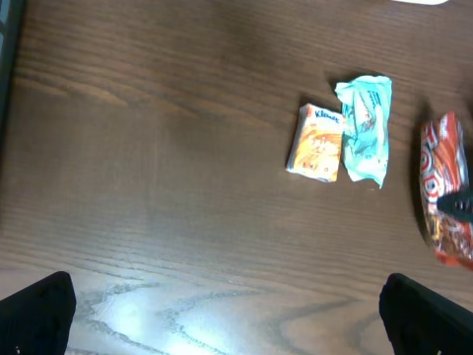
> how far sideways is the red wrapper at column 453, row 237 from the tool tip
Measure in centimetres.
25.0 centimetres right
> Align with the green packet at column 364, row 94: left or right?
right
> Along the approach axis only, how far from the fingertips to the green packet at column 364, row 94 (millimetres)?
270 millimetres
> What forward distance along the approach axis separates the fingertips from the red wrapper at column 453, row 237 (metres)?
0.215 metres
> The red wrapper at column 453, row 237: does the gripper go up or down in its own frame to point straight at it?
down
